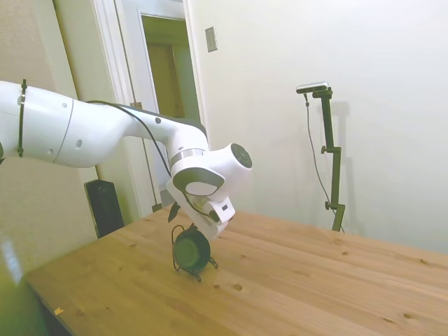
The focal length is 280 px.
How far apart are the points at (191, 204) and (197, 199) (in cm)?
6.2
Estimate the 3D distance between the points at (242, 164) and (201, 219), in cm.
21.8
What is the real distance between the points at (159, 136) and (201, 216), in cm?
24.0
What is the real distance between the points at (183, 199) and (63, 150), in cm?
36.8
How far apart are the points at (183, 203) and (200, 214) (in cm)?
6.0
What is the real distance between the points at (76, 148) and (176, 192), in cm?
35.5
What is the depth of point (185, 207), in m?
0.742
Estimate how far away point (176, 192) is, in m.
0.746
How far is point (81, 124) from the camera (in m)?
0.417
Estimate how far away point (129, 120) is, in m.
0.521
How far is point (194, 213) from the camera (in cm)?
73.1
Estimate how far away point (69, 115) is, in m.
0.428
